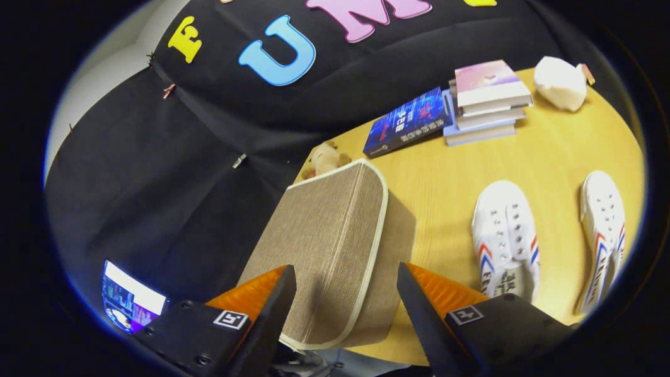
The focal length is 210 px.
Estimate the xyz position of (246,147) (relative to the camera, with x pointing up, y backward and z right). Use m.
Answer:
(0.271, -1.123, -0.523)

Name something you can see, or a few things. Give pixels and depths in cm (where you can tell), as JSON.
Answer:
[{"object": "lit screen", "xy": [128, 299]}, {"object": "beige fabric storage box", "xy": [333, 247], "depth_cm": 20.6}, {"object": "wooden table", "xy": [443, 184], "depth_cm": 36.8}, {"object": "blue book", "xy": [406, 122], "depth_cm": 49.1}, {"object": "small plush toy", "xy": [324, 157], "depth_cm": 65.8}]

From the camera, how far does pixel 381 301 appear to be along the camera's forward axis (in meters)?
0.230

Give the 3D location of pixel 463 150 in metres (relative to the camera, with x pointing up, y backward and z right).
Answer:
(0.094, -0.382, 0.279)

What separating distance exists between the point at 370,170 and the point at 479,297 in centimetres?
21.7

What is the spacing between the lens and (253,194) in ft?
3.717

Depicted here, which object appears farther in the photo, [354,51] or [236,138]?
[236,138]

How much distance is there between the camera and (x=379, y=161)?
560 mm

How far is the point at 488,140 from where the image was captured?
0.349 metres

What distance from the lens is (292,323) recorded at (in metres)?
0.167

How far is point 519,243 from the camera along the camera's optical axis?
0.524ft

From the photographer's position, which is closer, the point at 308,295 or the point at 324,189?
the point at 308,295

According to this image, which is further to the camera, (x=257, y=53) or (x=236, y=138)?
(x=236, y=138)

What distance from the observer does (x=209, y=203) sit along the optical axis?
0.956m

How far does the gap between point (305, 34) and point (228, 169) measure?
886 mm

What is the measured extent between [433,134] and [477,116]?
15.9 cm

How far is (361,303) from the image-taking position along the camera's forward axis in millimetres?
191

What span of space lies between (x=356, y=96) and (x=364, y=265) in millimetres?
763
